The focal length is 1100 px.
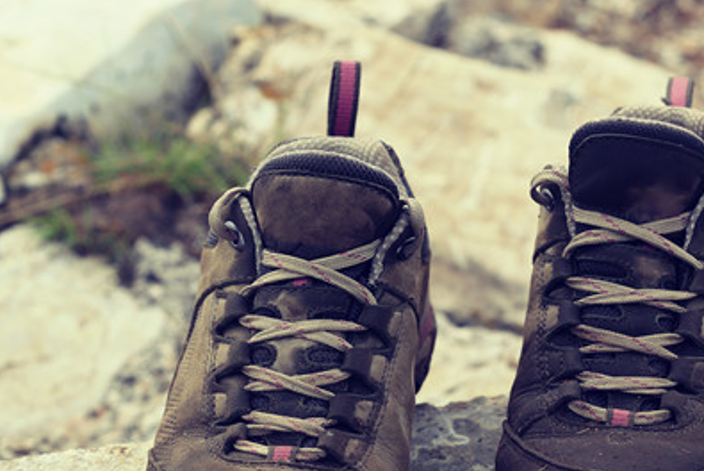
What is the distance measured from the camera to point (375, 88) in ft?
13.1

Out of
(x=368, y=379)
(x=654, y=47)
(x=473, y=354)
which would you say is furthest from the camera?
(x=654, y=47)

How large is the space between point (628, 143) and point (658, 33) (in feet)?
11.6

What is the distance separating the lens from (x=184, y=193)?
362 cm

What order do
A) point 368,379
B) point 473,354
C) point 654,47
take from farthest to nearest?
point 654,47 → point 473,354 → point 368,379

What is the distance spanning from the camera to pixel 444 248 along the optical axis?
3.52 m

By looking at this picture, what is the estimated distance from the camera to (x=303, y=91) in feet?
12.8

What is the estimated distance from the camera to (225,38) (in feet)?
13.6

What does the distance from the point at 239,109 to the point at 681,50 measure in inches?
91.7

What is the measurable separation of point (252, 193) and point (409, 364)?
42cm

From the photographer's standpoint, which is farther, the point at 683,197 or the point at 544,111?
the point at 544,111

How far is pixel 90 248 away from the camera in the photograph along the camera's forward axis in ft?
11.6

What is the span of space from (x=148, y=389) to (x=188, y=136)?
0.99 metres

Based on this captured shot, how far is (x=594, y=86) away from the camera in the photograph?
418 cm

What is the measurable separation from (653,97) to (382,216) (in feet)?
8.44

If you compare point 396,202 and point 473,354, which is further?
point 473,354

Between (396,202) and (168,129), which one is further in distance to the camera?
(168,129)

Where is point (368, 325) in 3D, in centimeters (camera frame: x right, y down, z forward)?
(3, 16, 193)

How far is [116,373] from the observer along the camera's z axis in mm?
3245

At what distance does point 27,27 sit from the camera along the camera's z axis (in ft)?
12.8

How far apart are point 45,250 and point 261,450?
1.99 meters

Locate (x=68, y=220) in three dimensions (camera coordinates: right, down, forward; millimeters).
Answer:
(-902, -48, 3467)

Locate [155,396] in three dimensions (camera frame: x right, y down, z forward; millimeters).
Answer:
(-584, 480, 3221)
